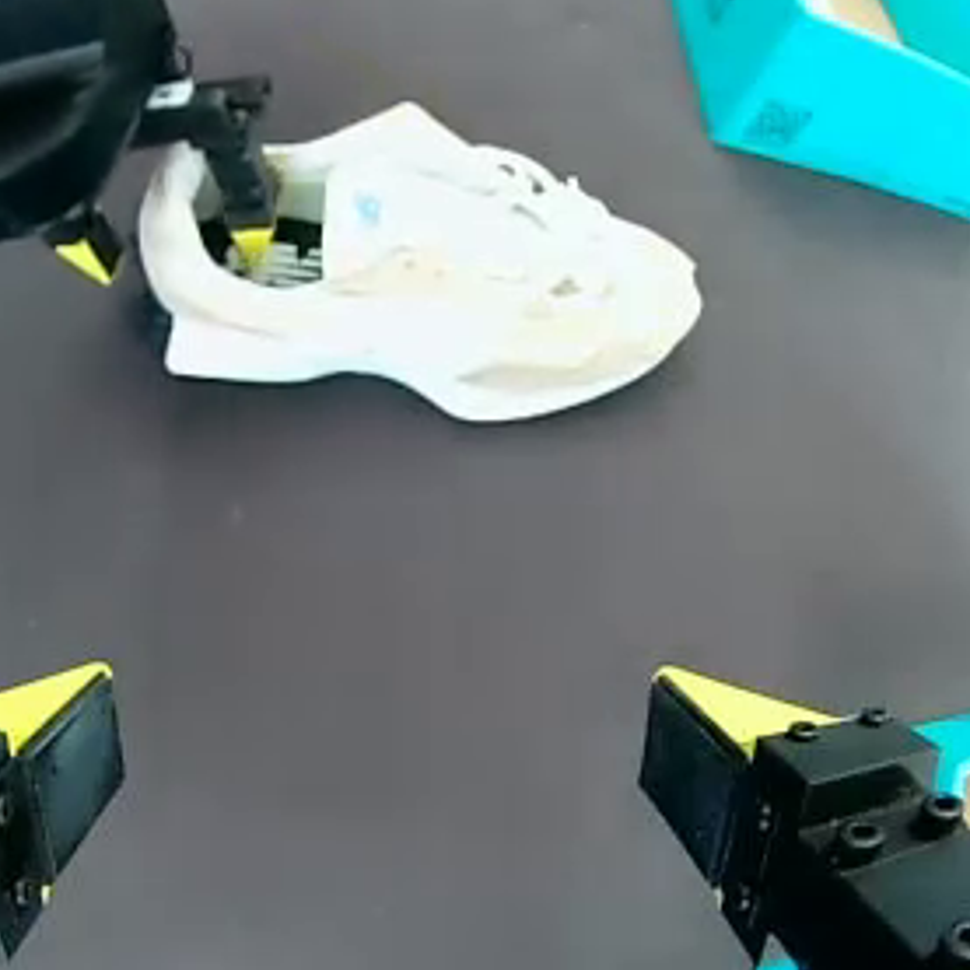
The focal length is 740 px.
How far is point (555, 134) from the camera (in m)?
0.458
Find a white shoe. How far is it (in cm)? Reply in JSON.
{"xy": [481, 285], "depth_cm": 31.4}
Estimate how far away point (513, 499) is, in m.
0.373
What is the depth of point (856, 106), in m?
0.405
